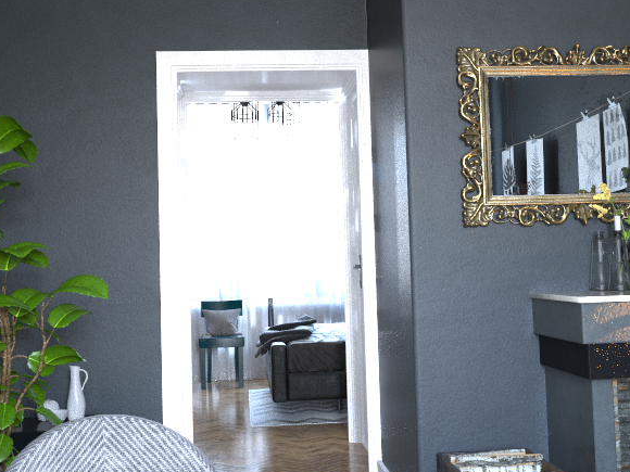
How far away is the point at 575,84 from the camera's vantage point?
13.5 feet

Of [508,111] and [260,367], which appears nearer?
[508,111]

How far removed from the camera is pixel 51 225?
16.6 feet

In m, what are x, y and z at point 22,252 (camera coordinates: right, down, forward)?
(-1.15, 0.06, 3.82)

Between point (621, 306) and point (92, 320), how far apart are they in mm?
2773

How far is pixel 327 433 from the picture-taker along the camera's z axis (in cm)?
643

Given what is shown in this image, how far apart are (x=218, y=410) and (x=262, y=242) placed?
96.7 inches

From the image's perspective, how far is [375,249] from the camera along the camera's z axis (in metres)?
5.14

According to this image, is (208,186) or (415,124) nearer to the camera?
(415,124)

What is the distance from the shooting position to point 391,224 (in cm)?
456

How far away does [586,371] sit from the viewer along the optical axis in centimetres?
354

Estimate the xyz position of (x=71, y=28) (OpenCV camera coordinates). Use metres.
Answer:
(-1.30, -1.10, 5.12)

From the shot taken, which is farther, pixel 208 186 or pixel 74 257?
pixel 208 186

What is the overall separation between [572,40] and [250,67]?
1.79 metres

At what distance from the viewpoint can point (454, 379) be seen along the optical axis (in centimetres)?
406

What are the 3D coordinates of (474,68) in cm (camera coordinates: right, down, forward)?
(68, -71, 408)

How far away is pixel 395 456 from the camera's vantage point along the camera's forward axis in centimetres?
464

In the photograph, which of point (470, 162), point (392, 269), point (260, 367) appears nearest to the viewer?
point (470, 162)

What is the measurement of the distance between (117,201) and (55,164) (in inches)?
14.8

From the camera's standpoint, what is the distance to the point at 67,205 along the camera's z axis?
508 centimetres

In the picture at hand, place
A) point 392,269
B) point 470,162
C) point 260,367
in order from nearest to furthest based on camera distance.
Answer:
point 470,162, point 392,269, point 260,367

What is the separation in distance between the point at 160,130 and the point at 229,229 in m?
4.62

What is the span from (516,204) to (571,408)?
0.87 m
